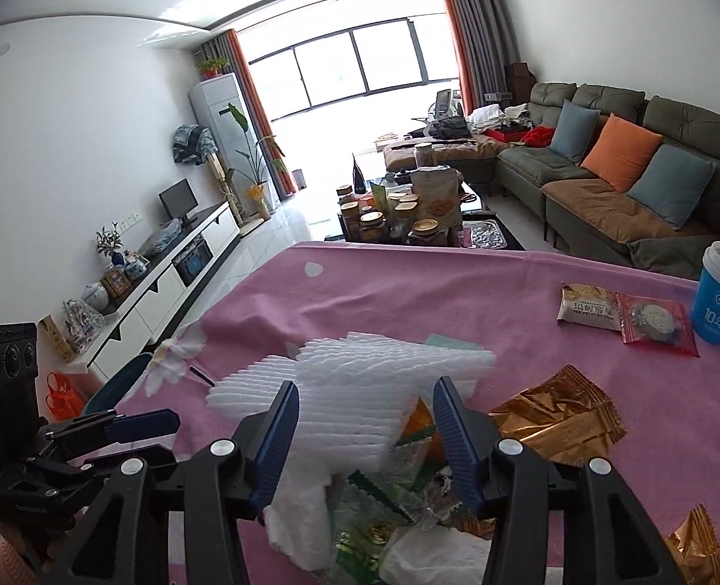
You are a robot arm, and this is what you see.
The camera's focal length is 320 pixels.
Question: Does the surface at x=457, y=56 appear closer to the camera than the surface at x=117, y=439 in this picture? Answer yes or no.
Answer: no

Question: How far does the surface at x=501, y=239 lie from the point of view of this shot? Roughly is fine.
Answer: 91 cm

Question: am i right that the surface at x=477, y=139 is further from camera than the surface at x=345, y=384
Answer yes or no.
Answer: yes

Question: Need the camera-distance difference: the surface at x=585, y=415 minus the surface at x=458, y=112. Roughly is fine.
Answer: -283 cm

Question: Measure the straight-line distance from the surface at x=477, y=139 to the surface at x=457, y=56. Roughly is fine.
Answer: 140 cm

